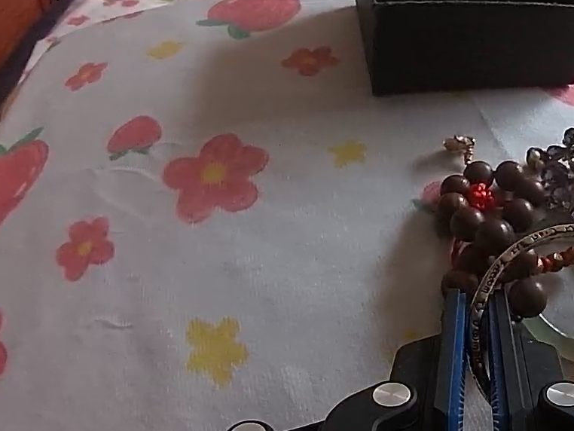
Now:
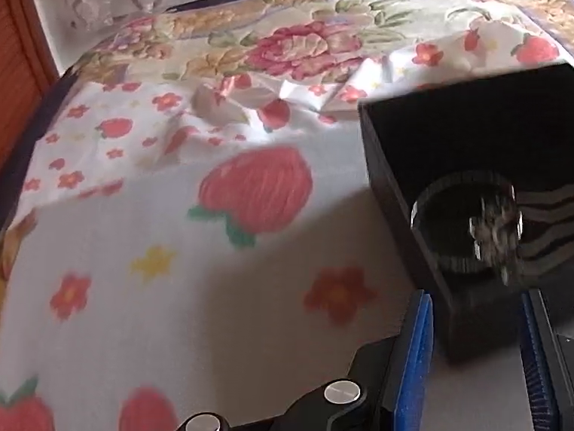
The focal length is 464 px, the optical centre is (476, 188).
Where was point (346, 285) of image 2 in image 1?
[317, 56]
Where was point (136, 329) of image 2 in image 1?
[142, 85]
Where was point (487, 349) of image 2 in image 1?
[417, 84]
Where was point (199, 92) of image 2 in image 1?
hidden
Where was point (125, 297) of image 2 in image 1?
[136, 69]
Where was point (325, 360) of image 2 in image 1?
[291, 93]
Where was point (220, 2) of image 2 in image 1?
out of view
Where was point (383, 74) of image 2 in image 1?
hidden
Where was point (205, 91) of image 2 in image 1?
hidden
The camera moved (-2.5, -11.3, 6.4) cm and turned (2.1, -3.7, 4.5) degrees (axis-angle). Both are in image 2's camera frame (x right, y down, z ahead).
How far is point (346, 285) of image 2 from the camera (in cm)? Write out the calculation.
Match in image 1: (317, 56)
Lens distortion: too large to triangulate
Depth by eye ≈ 21.7 cm
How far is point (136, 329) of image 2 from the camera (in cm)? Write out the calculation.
Match in image 1: (142, 85)
Lens distortion: too large to triangulate
Depth by eye ≈ 18.4 cm
